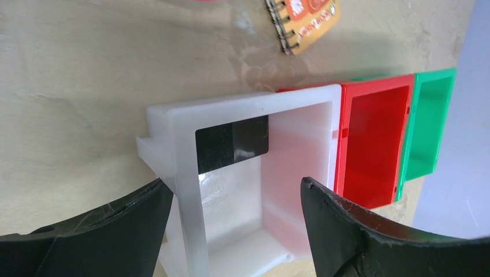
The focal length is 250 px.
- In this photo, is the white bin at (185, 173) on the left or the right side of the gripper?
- left
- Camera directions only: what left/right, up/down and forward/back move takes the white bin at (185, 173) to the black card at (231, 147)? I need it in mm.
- right by 15 millimeters, up by 10 millimeters and forward by 87 millimeters
